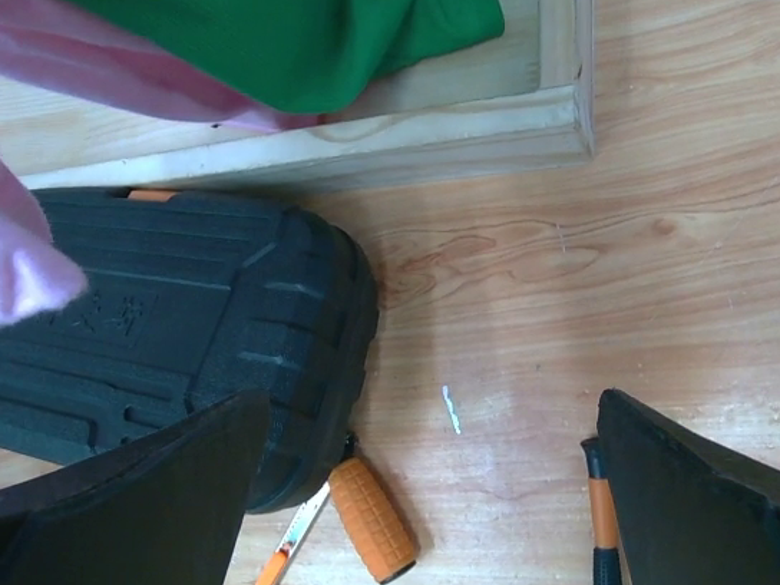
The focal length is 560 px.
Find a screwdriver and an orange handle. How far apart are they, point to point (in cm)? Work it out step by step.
Screwdriver: pixel (607, 564), depth ≈ 24.9 cm
Orange handle: pixel (380, 538), depth ≈ 27.6 cm
Offset in the image plane ≈ 10.5 cm
Depth offset = 27.6 - 24.9 = 2.7 cm
Total distance = √(offset in the image plane² + depth offset²) = √(10.5² + 2.7²) = 10.8 cm
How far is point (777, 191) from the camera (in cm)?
23.8
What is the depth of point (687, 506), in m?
0.094
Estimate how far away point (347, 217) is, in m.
0.315
